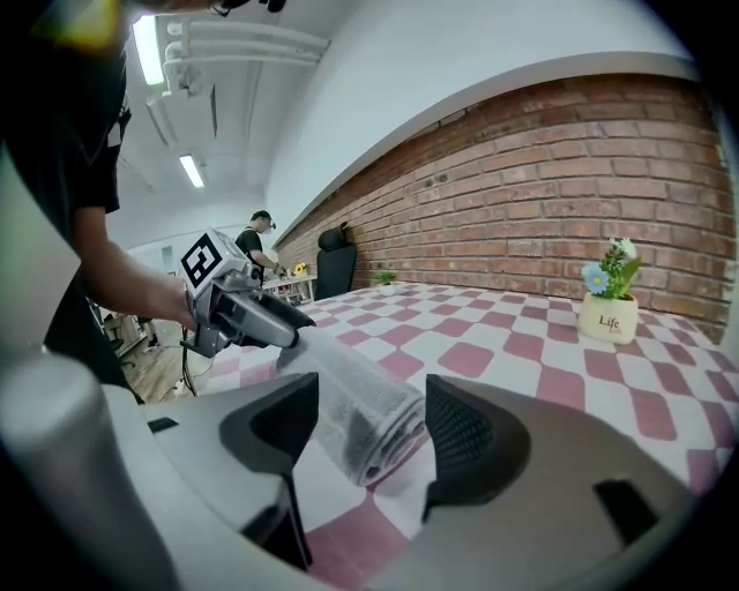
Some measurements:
Tell me the distance from the viewpoint to the spot at pixel (x=262, y=159). Tell me briefly.
The spot at pixel (x=262, y=159) sits 2653 millimeters from the camera.
Give the depth of the spot at pixel (x=531, y=267) relative to the camera. Answer in a sentence.
The distance between the lens and the spot at pixel (x=531, y=267) is 438 millimeters.
What distance separates the spot at pixel (x=508, y=337) from the camera? Tell me briefly.
The depth of the spot at pixel (x=508, y=337) is 267 millimeters.
Depth of the spot at pixel (x=404, y=203) from the viewer? Answer in a sentence.
From the viewpoint of this photo, the spot at pixel (x=404, y=203) is 790 millimeters away.
Can you tell me which is farther away, the spot at pixel (x=278, y=223) or the spot at pixel (x=252, y=285)? Answer in a sentence.
Of the spot at pixel (x=278, y=223) and the spot at pixel (x=252, y=285), the more distant from the viewpoint is the spot at pixel (x=278, y=223).
